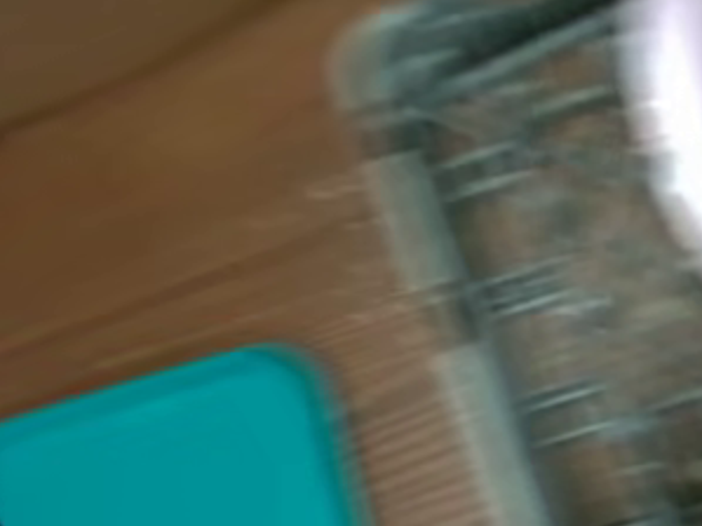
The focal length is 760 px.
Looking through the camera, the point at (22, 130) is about 55.5 cm away.
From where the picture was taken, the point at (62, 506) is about 50.0 cm away.
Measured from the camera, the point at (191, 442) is 47.2 cm away.
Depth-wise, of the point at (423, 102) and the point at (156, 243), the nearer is the point at (423, 102).
